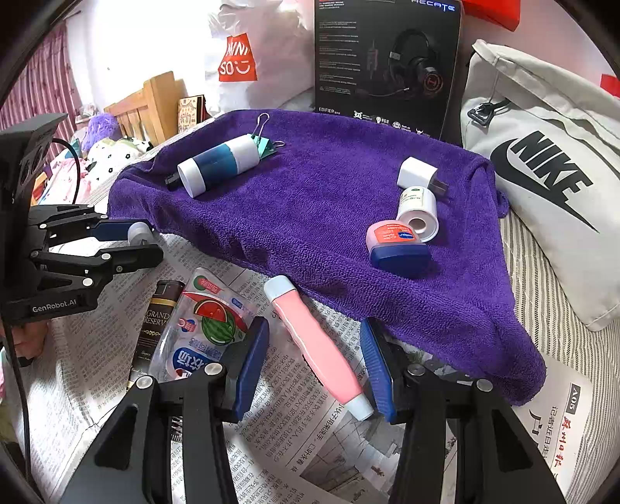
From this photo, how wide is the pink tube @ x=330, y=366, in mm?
15 millimetres
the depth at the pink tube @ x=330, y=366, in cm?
10.0 centimetres
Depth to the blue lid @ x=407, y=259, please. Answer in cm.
12.5 centimetres
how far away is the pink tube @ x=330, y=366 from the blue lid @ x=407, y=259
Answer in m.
0.070 metres
